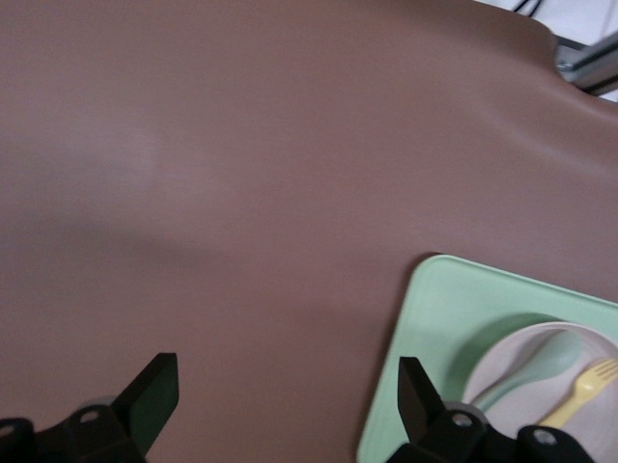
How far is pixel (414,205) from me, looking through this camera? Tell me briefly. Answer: Seen from the camera, pixel (414,205) lies at a depth of 40.1 centimeters.
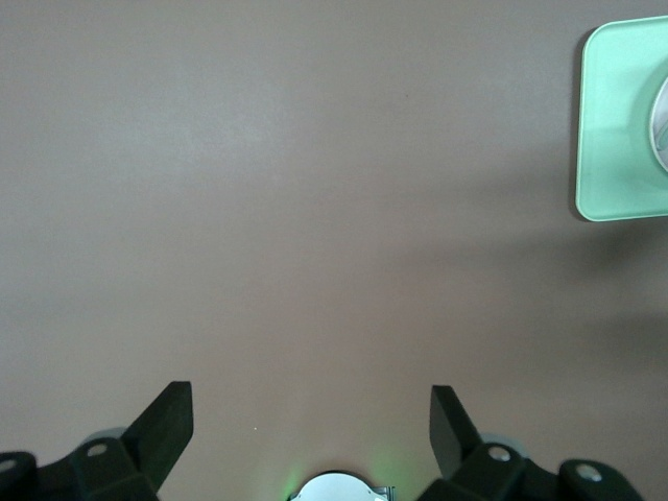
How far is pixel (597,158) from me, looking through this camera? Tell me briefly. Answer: Seen from the camera, pixel (597,158) lies at a depth of 57.4 centimeters.
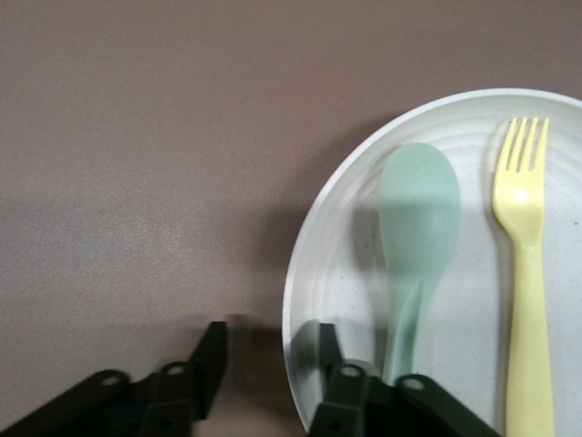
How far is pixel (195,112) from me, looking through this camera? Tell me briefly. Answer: Seen from the camera, pixel (195,112) lies at a depth of 17.3 centimeters.
